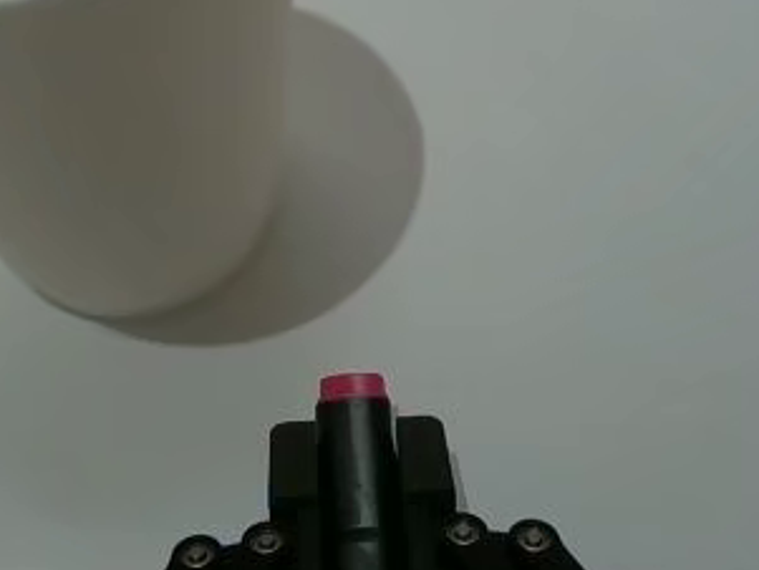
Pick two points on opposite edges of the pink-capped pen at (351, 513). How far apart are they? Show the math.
Real span ≈ 1.1 cm
Edge pixels: (324, 515), (399, 511)
Span in pixels = √((399 − 324)² + (515 − 511)²) = 75 px
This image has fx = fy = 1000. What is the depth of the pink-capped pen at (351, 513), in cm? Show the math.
Depth = focal length × real span ÷ span in pixels = 1000 × 1.1 ÷ 75 = 14.7 cm
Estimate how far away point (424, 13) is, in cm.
25.3
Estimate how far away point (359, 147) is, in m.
0.232
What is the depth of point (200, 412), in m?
0.204
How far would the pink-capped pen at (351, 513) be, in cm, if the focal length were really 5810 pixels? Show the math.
Depth = focal length × real span ÷ span in pixels = 5810 × 1.1 ÷ 75 = 85.2 cm
